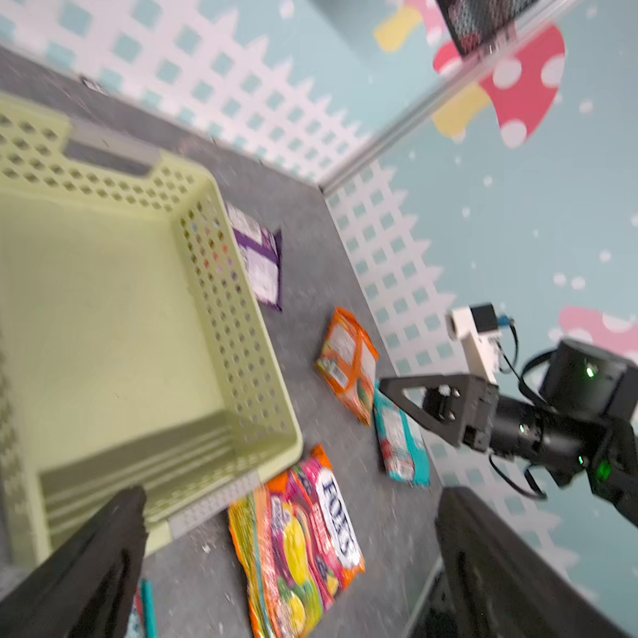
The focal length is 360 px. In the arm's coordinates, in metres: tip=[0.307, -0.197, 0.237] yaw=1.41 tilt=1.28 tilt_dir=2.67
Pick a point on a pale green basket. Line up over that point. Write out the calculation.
Pale green basket: at (135, 377)
Spot straight below the gripper: (24, 573)
Error right in the picture ≈ 0.032 m
Error up in the picture ≈ 0.139 m
Picture right, in the arm's axes = (cos(yaw), sin(yaw)) = (cos(1.41), sin(1.41)) = (0.160, 0.987)
Picture up, in the arm's axes = (-sin(yaw), cos(yaw)) = (-0.987, 0.160)
Move = error right · picture right + error up · picture up = 0.032 · (0.160, 0.987) + 0.139 · (-0.987, 0.160) = (-0.132, 0.054) m
Goal = tip + move = (0.307, -0.197) + (-0.132, 0.054) = (0.175, -0.143) m
Length of the move = √((-0.132)² + 0.054²) = 0.143 m
Already lined up (within 0.02 m)? 0.143 ≥ 0.02, so no
